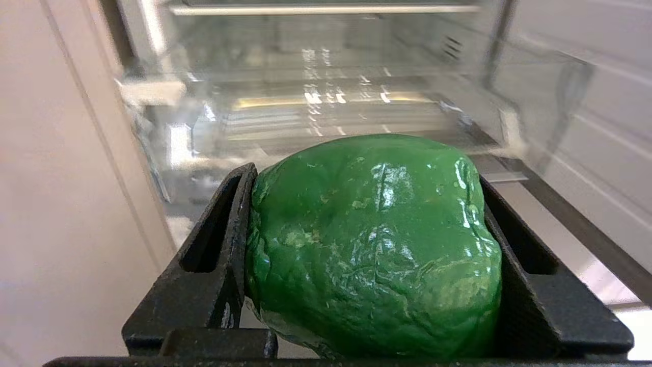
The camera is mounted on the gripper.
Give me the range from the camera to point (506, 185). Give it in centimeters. Measured from the camera, point (506, 185) is 35.1 centimeters away.
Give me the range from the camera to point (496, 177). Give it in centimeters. Measured from the camera, point (496, 177) is 35.8 centimeters away.
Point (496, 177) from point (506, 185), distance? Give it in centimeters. distance from point (496, 177) to point (506, 185) is roughly 1.3 centimeters
